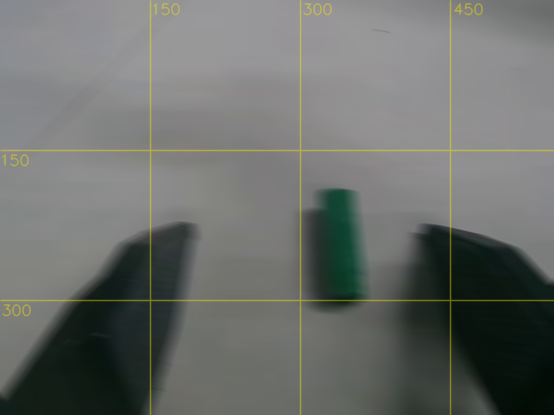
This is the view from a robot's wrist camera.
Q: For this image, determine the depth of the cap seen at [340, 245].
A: 92 mm
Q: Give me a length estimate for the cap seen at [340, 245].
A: 32 mm
